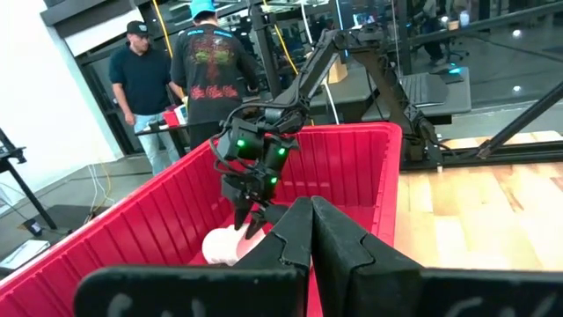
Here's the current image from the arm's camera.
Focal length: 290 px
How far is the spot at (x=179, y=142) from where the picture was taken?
3334 mm
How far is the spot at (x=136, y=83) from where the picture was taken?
2813 mm
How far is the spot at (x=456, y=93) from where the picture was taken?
1038 mm
